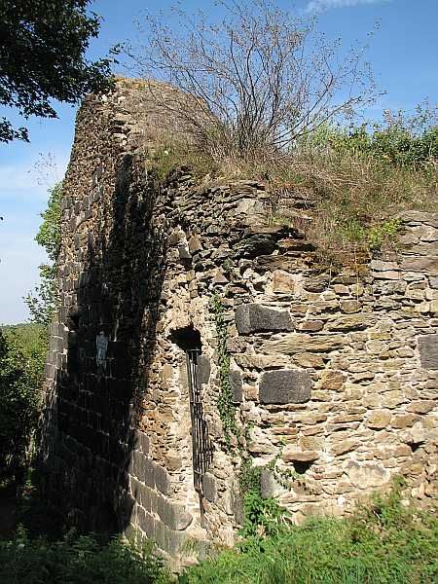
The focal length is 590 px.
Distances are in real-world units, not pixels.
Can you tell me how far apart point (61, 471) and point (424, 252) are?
7.07 meters

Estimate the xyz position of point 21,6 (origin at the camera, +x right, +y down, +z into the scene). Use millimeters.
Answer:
(-1912, -2772, 5727)

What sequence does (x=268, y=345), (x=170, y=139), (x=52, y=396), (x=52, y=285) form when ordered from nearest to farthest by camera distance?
(x=268, y=345), (x=170, y=139), (x=52, y=396), (x=52, y=285)

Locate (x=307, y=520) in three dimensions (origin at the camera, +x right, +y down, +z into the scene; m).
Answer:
(0.70, 1.81, 4.68)

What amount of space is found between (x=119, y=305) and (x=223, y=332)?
116 inches

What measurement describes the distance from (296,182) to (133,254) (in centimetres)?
272

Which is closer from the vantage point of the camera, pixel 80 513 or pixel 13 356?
pixel 80 513

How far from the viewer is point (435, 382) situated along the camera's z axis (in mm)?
5281

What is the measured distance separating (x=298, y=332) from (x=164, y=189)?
8.63ft

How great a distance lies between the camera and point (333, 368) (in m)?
5.02

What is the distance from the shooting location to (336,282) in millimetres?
5148

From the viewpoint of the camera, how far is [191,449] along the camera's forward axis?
21.0 ft

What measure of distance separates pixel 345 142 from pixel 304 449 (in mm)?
5197

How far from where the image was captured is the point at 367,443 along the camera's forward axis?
16.5 ft

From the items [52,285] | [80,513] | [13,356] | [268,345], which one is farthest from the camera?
[52,285]

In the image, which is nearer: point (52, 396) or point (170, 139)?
point (170, 139)

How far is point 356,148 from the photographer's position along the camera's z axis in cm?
855

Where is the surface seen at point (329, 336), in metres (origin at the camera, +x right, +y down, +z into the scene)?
(0.95, 0.38, 5.05)

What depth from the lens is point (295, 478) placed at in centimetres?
480

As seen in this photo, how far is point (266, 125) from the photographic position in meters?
6.71

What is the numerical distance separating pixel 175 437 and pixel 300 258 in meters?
2.54

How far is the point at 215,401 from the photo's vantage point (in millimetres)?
5504

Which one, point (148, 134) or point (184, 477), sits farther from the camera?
point (148, 134)
